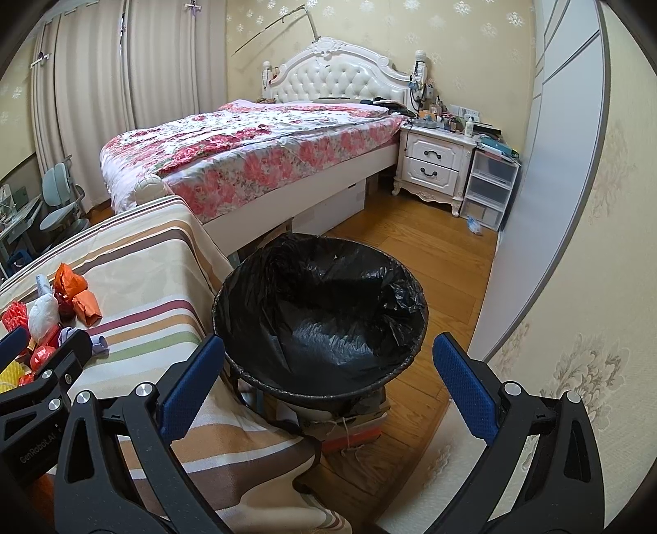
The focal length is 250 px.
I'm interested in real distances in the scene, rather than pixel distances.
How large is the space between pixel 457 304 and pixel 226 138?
1.160 m

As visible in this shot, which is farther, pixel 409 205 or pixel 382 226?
pixel 409 205

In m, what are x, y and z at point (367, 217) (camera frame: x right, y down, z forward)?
(0.242, -0.307, 1.586)

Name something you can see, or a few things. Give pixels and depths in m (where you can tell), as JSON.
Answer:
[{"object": "grey wardrobe door", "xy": [530, 206]}, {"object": "black liner", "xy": [320, 312], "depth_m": 0.425}, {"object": "white nightstand", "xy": [435, 164], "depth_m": 1.519}]

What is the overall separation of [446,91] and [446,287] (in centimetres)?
157.8

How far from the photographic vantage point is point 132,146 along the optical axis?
109.9 cm

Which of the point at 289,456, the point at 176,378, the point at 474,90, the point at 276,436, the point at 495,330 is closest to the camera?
the point at 176,378

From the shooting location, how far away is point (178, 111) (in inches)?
84.57

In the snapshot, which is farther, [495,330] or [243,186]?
[243,186]

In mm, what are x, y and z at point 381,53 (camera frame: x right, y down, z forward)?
(450, -1821, 1578)

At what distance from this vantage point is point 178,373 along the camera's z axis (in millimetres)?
73

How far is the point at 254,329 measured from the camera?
0.353 m

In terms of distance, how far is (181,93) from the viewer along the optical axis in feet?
6.746

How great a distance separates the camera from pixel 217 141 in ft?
2.472

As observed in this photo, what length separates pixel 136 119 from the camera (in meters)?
1.782

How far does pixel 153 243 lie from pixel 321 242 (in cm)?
26.3

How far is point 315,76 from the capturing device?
6.453ft

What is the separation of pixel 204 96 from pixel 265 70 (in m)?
0.809
